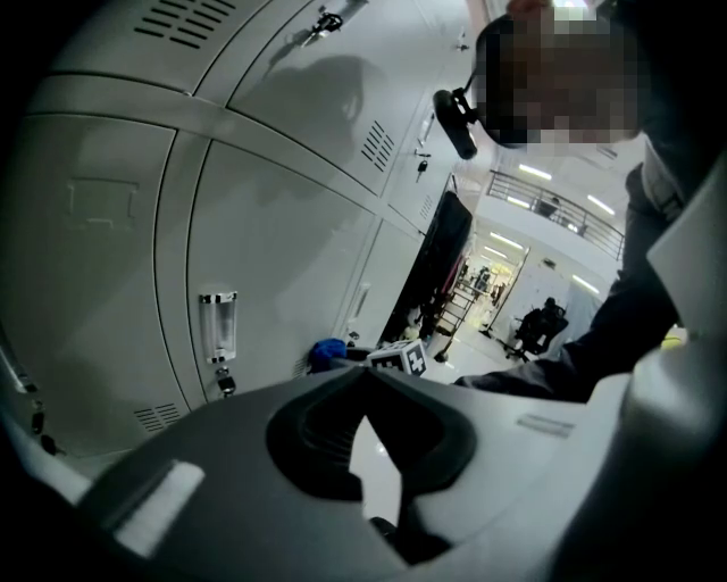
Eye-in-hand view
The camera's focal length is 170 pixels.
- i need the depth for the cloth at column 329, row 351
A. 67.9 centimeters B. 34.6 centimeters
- B
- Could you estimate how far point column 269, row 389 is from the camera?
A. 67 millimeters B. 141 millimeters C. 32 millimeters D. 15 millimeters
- A
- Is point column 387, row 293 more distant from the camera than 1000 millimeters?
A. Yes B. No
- B
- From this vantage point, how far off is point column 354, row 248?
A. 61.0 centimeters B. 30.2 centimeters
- B
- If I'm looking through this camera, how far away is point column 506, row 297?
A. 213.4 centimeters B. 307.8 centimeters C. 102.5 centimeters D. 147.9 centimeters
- B
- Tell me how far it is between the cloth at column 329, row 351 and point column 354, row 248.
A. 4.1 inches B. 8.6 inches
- B
